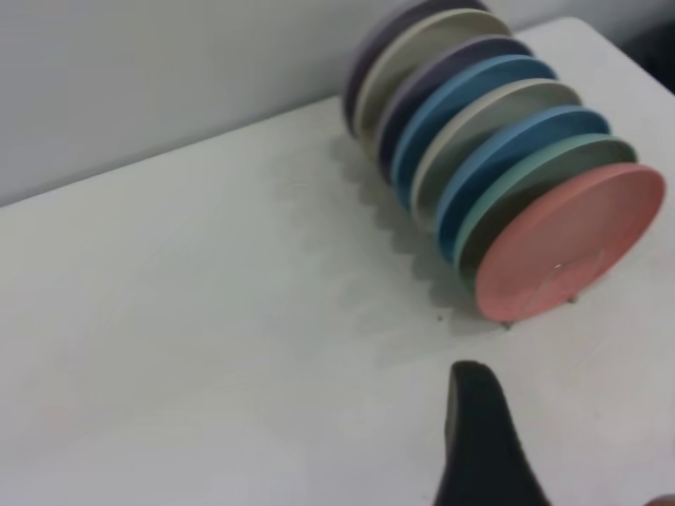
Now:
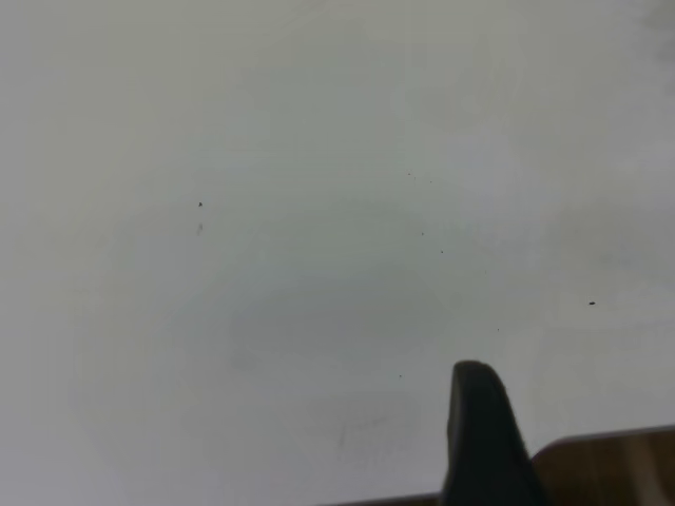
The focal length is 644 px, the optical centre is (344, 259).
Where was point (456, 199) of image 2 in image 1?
out of view
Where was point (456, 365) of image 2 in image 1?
on the gripper
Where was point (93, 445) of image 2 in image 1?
out of view
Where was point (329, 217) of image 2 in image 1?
out of view
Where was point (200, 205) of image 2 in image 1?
out of view
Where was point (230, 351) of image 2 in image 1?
out of view
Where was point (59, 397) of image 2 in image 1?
out of view
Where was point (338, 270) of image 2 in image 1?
out of view
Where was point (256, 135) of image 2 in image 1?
out of view
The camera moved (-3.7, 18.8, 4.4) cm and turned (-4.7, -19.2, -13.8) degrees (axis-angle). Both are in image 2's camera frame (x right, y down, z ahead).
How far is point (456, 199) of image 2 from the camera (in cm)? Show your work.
Match in image 1: out of view, so can't triangulate
Depth ≈ 39.2 cm
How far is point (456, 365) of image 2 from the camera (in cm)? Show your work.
Match in image 1: it moves with the camera, so can't triangulate
Depth ≈ 35.9 cm
